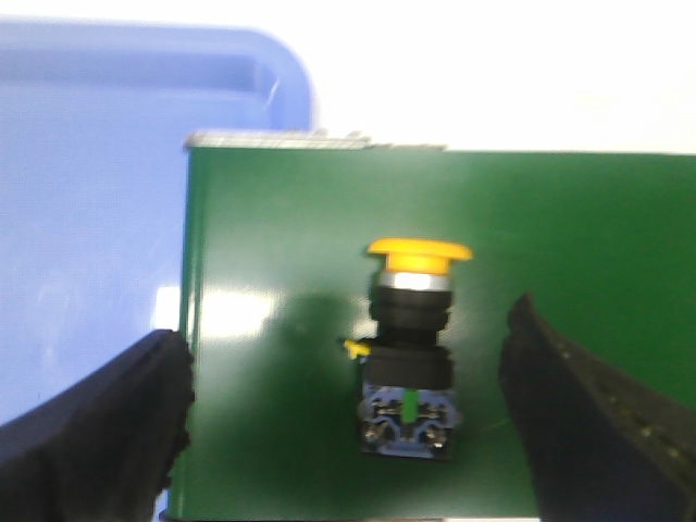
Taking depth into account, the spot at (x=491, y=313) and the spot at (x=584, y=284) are 41 millimetres apart.
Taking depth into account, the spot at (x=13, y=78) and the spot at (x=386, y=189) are 216 millimetres apart.
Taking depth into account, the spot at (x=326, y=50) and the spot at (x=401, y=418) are 206 millimetres apart.
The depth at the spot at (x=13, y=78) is 289 millimetres.
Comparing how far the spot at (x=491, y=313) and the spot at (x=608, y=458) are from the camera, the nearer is the spot at (x=608, y=458).
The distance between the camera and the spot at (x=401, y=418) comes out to 180 millimetres.
